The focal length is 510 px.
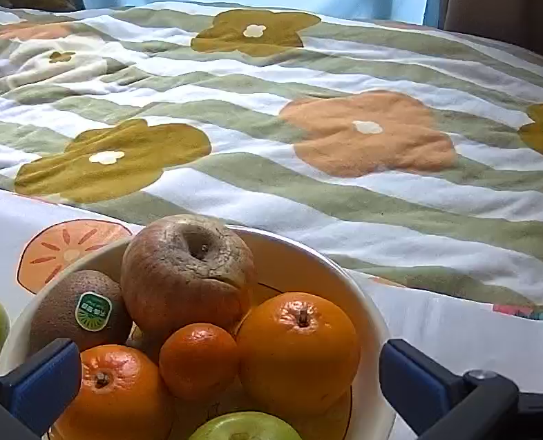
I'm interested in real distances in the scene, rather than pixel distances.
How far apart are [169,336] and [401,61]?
2.923 feet

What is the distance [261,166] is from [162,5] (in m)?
0.765

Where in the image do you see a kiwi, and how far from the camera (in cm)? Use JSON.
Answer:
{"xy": [74, 314], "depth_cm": 24.4}

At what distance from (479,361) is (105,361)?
20.4cm

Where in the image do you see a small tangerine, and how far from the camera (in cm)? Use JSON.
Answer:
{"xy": [198, 360], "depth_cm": 21.6}

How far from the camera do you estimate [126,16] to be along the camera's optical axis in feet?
4.058

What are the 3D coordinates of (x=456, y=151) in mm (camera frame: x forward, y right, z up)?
(767, 292, 107)

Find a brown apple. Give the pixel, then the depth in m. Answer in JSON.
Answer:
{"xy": [188, 276], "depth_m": 0.239}

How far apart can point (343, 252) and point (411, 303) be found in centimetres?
29.7

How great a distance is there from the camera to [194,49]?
1099 mm

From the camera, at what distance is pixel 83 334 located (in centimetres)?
24.3

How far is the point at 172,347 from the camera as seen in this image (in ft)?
0.728

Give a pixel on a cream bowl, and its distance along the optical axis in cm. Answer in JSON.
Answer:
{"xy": [371, 310], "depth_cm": 25.9}

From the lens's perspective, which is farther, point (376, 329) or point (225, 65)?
point (225, 65)

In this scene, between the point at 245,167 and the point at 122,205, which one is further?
the point at 245,167

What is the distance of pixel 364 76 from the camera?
94.8cm

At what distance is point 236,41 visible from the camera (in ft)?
3.616

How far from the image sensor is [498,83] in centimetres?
94.2

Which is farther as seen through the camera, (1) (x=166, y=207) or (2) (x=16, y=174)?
(2) (x=16, y=174)

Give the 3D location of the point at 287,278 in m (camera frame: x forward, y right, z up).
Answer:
(0.297, 0.009, -0.034)

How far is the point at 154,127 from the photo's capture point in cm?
81.6
